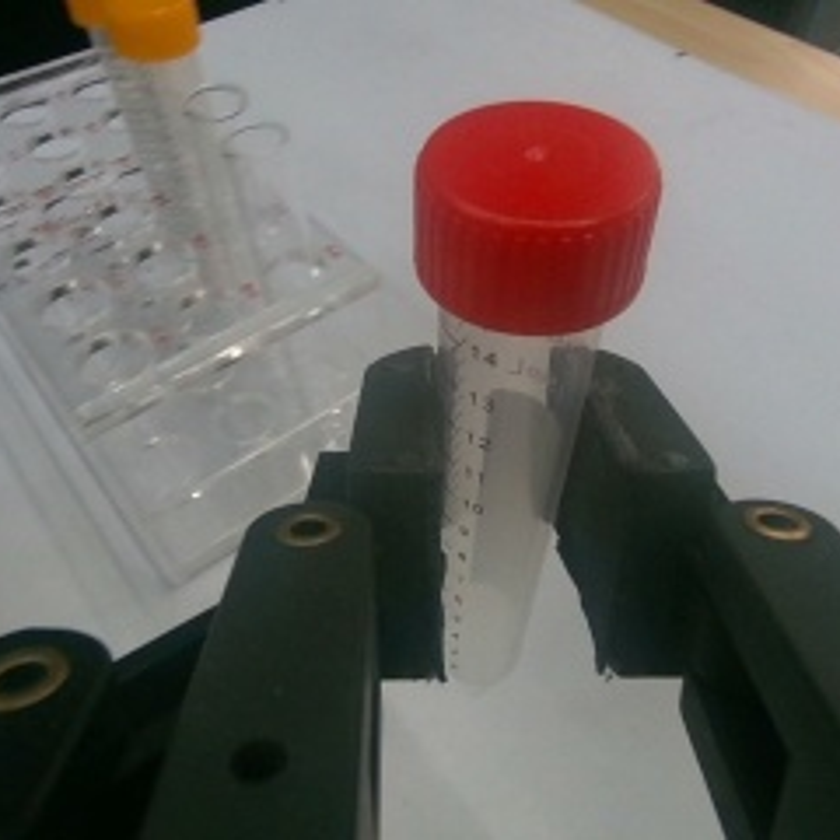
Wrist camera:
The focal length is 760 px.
Tell me the distance from the viewpoint to the red cap at (533, 173). Looks like 5.3 centimetres.
Measure the width of the red cap at (533, 173) from the image. It's about 1.7 centimetres across.
